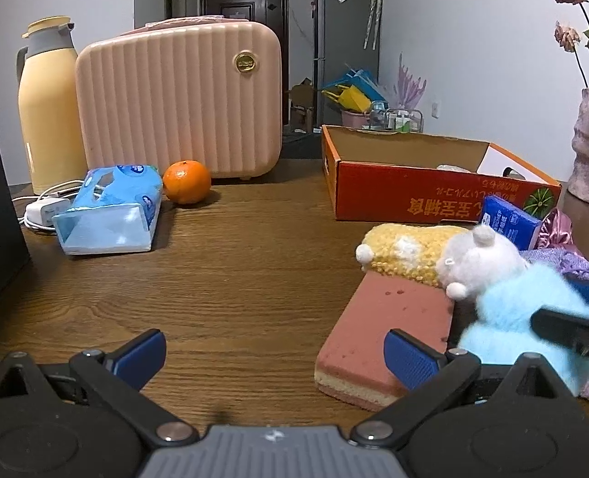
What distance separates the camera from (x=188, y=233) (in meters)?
0.368

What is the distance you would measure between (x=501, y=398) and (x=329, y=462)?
1.90 inches

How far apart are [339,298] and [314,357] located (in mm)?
67

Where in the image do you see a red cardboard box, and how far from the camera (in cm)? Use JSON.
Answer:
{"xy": [415, 199], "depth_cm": 38.3}

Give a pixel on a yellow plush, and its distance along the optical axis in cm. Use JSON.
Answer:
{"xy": [406, 249], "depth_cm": 24.2}

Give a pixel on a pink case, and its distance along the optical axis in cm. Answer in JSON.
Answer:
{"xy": [182, 103], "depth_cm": 43.1}

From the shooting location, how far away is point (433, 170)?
36.3 cm

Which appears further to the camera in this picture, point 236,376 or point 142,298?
point 142,298

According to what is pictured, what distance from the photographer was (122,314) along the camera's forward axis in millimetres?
248

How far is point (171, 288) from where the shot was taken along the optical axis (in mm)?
282

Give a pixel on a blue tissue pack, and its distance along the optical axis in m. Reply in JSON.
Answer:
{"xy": [113, 212], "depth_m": 0.303}

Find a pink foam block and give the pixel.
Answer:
(388,322)

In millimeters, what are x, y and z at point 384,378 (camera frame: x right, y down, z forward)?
(48, 73, 167)

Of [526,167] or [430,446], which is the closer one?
[430,446]

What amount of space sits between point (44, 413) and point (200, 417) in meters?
0.141

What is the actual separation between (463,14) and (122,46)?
5.377 ft

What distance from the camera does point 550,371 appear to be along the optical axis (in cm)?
7.7

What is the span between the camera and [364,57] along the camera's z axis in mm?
2715

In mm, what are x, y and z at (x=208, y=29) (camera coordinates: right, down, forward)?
(-111, -281, 385)

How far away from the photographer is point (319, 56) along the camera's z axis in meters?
2.700

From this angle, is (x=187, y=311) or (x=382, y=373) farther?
(x=187, y=311)

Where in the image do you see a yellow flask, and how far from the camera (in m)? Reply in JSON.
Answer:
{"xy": [49, 103], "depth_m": 0.410}

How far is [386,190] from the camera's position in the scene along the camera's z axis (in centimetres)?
37.9
